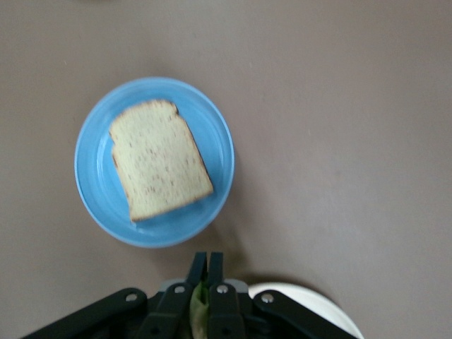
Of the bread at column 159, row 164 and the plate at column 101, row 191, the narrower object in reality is the bread.
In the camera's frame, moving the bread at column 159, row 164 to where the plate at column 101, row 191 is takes 78 mm to the left, 33 mm down and 23 mm forward.
